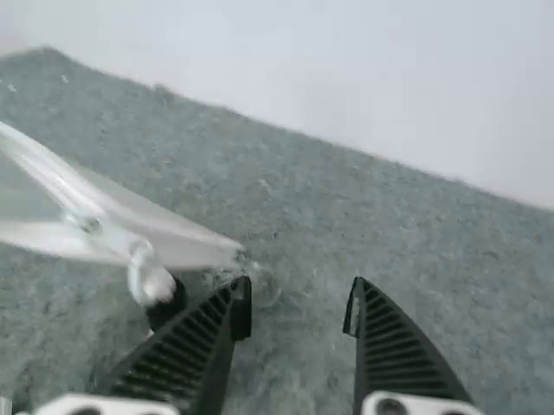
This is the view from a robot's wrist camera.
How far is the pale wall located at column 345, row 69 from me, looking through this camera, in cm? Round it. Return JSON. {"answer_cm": 39}
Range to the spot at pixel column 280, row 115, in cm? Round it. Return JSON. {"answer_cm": 46}
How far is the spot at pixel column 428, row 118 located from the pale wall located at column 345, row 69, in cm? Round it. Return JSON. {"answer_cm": 9}
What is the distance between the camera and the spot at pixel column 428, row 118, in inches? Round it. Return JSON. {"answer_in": 15}
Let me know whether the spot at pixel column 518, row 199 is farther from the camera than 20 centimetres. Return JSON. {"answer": true}
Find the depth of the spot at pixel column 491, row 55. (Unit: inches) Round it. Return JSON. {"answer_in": 13}
